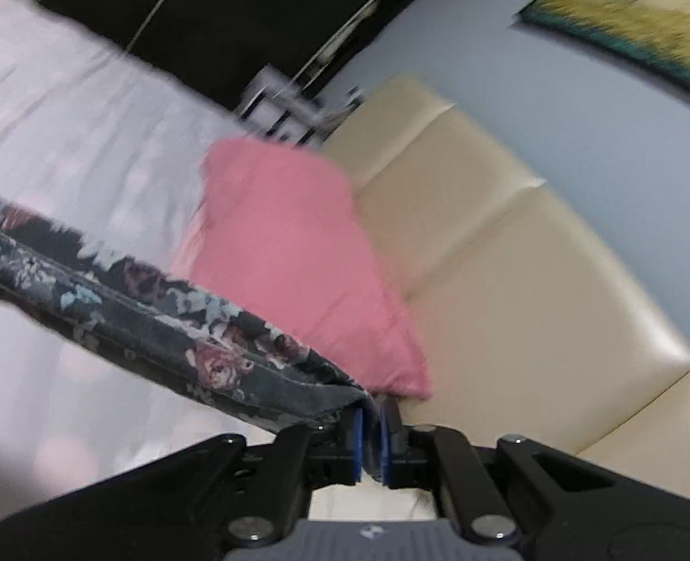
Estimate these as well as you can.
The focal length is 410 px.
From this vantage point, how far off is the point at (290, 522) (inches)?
2.2 inches.
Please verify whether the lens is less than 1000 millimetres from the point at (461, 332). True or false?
True.
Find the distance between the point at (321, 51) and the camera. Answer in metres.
1.724 metres.
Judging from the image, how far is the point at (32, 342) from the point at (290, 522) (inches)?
18.6 inches.
